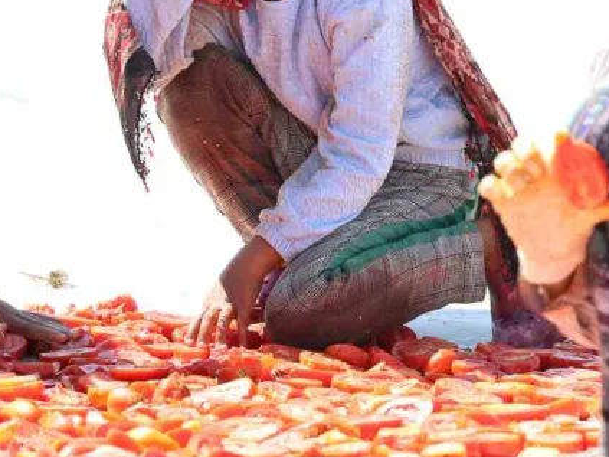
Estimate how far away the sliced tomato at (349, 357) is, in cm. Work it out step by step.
Opposite edges: (330, 345), (372, 364)
True span ≈ 8.7 cm
Span in pixels = √((372 − 330)² + (364 − 345)²) = 46 px
Focal length ≈ 1890 px
Distance from the camera = focal length × true span / span in pixels = 1890 × 8.7 / 46 = 357.5 cm
